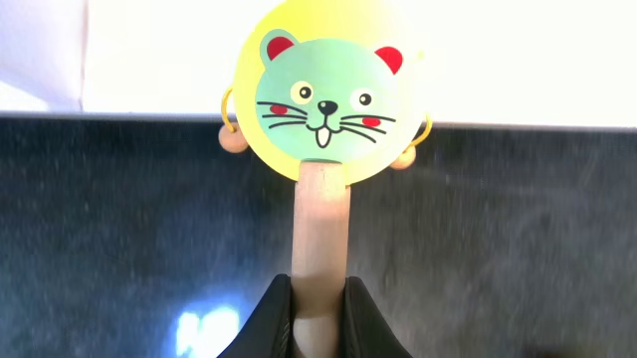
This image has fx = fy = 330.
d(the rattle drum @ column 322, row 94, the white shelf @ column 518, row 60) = 170 mm
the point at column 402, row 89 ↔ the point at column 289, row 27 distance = 29 mm
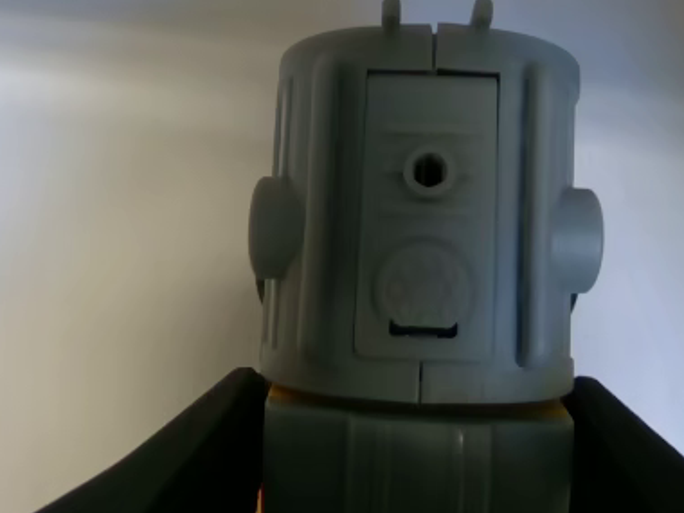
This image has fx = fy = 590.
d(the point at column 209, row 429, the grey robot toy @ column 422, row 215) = 37 mm
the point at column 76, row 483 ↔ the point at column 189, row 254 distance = 60 mm
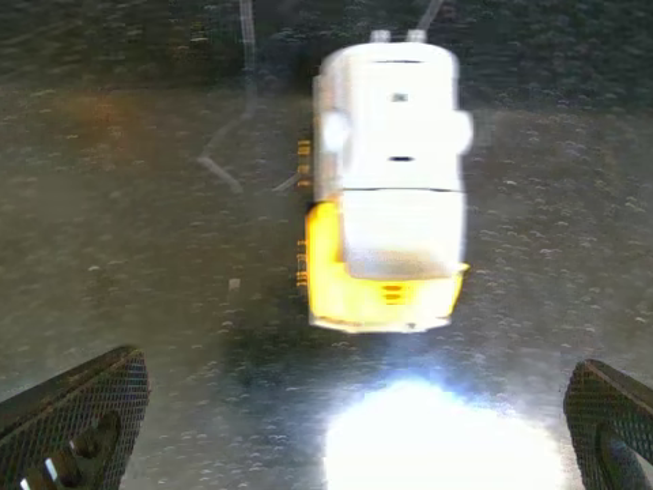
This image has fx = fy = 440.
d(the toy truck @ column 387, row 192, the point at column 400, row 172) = 8 mm
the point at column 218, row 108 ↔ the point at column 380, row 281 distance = 125 mm
